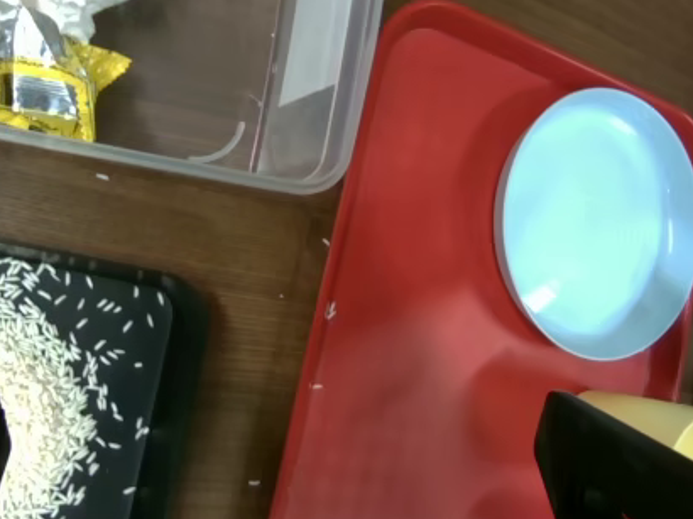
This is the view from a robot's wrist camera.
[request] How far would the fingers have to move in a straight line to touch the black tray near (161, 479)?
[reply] 223 millimeters
